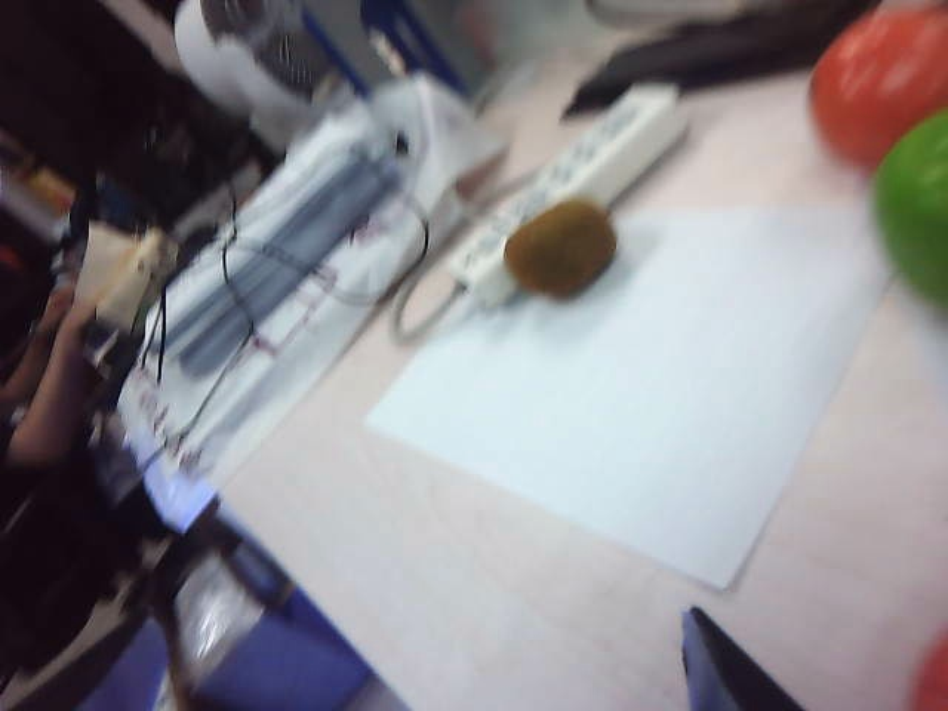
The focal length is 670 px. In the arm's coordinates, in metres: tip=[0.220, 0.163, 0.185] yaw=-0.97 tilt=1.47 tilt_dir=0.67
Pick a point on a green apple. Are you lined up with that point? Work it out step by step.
Green apple: pixel (913, 171)
Spot straight below the gripper: below the image
Error right in the image ≈ 0.123 m
Error up in the image ≈ 0.175 m
Image right, in the arm's axes = (cos(yaw), sin(yaw)) = (cos(-0.97), sin(-0.97)) = (0.565, -0.825)
Image up, in the arm's axes = (-sin(yaw), cos(yaw)) = (0.825, 0.565)
Move = error right × image right + error up × image up = 0.123 × (0.565, -0.825) + 0.175 × (0.825, 0.565) = (0.214, -0.003) m
Goal = tip + move = (0.220, 0.163) + (0.214, -0.003) = (0.434, 0.160) m
Distance to move = √(0.214² + (-0.003)²) = 0.214 m
Lined up (within 0.02 m)? 0.214 ≥ 0.02, so no
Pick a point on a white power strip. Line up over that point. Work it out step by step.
White power strip: pixel (640, 126)
Spot straight below the gripper: below the image
Error right in the image ≈ 0.044 m
Error up in the image ≈ 0.407 m
Image right, in the arm's axes = (cos(yaw), sin(yaw)) = (cos(-0.97), sin(-0.97)) = (0.565, -0.825)
Image up, in the arm's axes = (-sin(yaw), cos(yaw)) = (0.825, 0.565)
Move = error right × image right + error up × image up = 0.044 × (0.565, -0.825) + 0.407 × (0.825, 0.565) = (0.361, 0.194) m
Goal = tip + move = (0.220, 0.163) + (0.361, 0.194) = (0.581, 0.357) m
Distance to move = √(0.361² + 0.194²) = 0.410 m
Lined up to begin with (within 0.02 m)? 0.410 ≥ 0.02, so no
